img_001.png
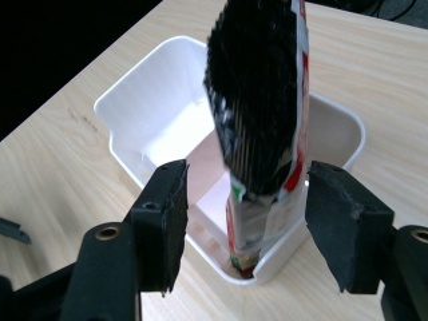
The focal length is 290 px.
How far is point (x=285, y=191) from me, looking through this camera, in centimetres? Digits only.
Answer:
9.5
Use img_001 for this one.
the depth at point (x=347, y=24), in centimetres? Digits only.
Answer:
36.1
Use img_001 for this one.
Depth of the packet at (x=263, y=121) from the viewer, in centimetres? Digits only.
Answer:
8.0
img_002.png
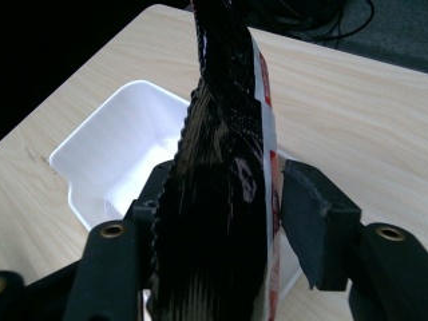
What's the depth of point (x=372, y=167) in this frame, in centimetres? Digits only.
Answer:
27.5
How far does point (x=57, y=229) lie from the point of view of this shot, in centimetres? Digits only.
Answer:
34.1
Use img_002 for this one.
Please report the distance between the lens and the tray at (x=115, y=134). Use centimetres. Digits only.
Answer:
30.9
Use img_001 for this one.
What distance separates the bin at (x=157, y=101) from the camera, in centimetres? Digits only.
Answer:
34.1
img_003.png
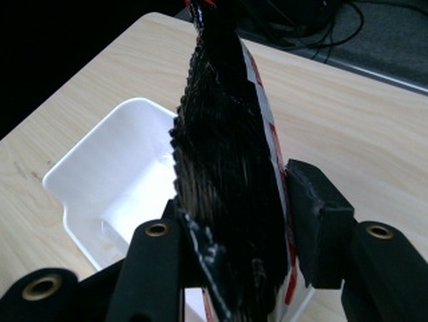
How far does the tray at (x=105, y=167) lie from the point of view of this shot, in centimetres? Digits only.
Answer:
30.6
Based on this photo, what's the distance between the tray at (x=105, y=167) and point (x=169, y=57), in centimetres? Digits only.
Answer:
22.7
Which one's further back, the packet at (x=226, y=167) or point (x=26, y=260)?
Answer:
point (x=26, y=260)
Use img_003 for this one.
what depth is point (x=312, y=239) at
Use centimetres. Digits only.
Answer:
7.4
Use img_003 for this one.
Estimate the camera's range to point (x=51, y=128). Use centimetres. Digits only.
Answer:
44.4
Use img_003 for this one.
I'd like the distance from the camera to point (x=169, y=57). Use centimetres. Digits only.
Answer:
45.3
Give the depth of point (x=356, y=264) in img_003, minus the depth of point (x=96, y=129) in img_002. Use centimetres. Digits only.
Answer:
-22.6
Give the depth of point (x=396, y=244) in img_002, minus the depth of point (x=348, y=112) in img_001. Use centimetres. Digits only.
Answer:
-13.2
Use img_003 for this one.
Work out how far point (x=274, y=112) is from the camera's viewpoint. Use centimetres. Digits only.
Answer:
34.7
